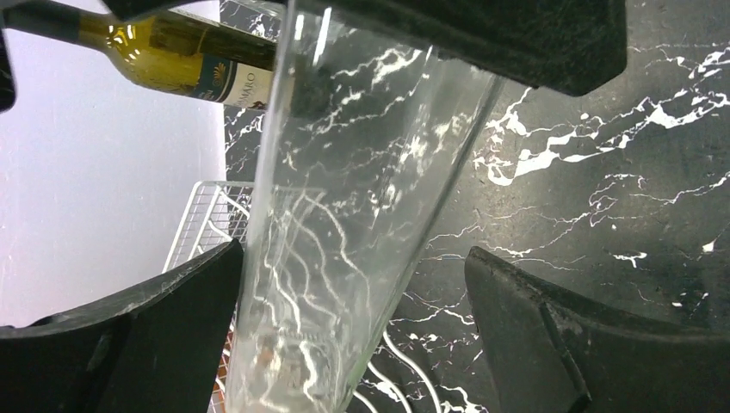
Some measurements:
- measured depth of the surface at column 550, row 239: 251 mm
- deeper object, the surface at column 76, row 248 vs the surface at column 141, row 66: the surface at column 76, row 248
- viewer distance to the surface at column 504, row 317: 111 mm
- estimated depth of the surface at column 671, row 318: 203 mm
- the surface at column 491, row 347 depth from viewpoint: 122 mm
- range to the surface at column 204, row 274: 114 mm
